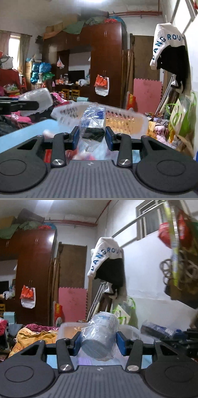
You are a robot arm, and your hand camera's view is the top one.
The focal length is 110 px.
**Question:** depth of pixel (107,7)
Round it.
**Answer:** about 2.42 m

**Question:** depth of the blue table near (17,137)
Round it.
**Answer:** about 0.35 m

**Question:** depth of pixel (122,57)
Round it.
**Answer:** about 2.36 m

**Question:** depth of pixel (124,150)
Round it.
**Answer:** about 0.07 m

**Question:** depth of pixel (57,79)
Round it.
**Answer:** about 3.16 m

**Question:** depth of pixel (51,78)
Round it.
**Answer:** about 3.08 m

